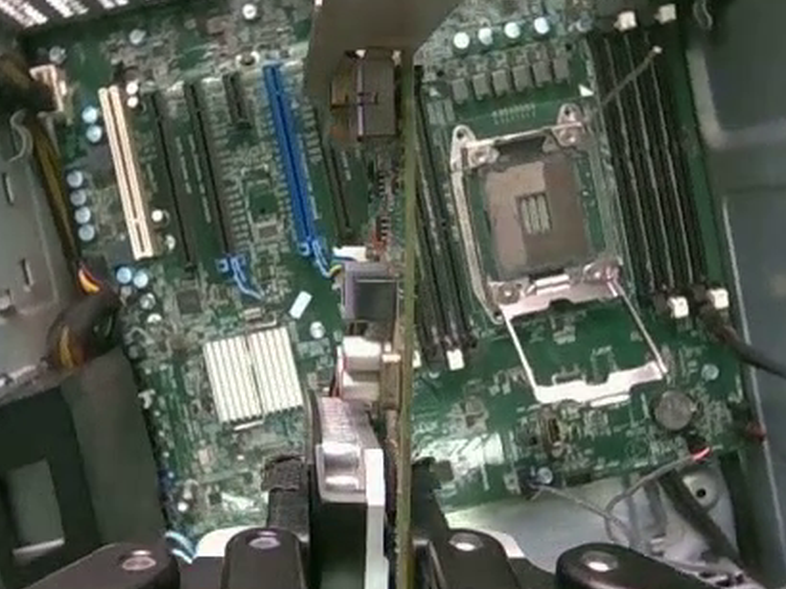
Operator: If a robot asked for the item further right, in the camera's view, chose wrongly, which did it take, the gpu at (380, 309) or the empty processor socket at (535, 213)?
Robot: the gpu
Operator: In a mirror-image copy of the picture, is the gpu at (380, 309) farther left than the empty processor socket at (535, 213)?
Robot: no
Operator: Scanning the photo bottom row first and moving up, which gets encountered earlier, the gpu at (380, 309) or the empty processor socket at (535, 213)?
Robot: the gpu
